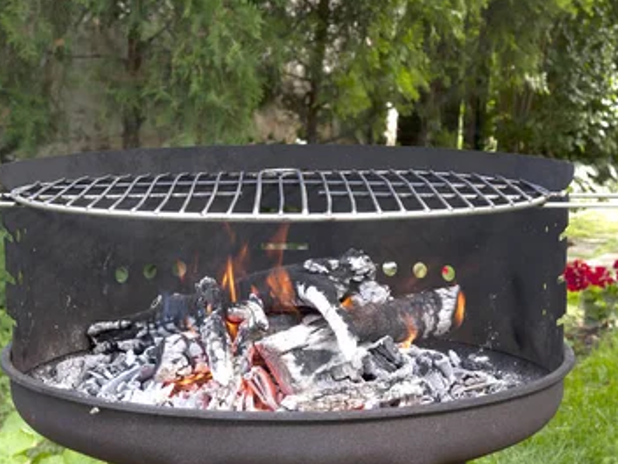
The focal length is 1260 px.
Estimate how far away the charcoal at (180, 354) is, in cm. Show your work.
Edge pixels: (153, 375), (205, 359)
Real size ≈ 8.8 cm
Size in the image = sqrt((205 - 153)^2 + (375 - 359)^2) = 54 px
Distance from the camera = focal length * real size / size in the image = 1260 * 8.8 / 54 = 205.3 cm
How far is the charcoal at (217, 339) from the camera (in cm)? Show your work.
Edge pixels: (205, 277), (222, 386)
Real size ≈ 18.5 cm
Size in the image = sqrt((222 - 205)^2 + (386 - 277)^2) = 110 px
Distance from the camera = focal length * real size / size in the image = 1260 * 18.5 / 110 = 211.9 cm
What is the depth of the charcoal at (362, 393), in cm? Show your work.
Edge pixels: (280, 403), (425, 396)
Real size ≈ 22.2 cm
Size in the image = sqrt((425 - 280)^2 + (403 - 396)^2) = 145 px
Distance from the camera = focal length * real size / size in the image = 1260 * 22.2 / 145 = 192.9 cm
